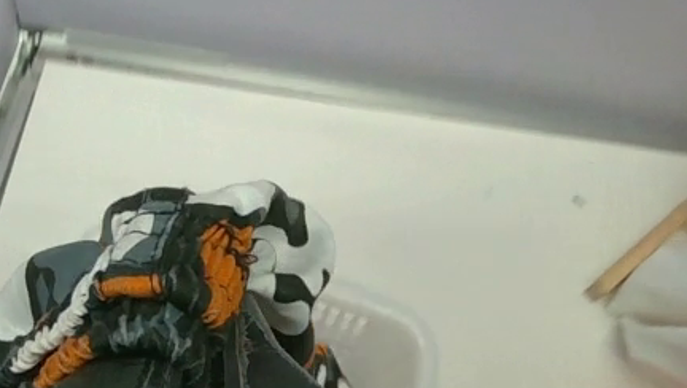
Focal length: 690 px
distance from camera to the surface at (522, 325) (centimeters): 62.0
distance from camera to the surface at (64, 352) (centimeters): 9.8
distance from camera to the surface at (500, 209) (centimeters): 67.0
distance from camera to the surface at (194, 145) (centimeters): 63.6
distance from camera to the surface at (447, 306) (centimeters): 61.4
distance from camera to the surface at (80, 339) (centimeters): 9.8
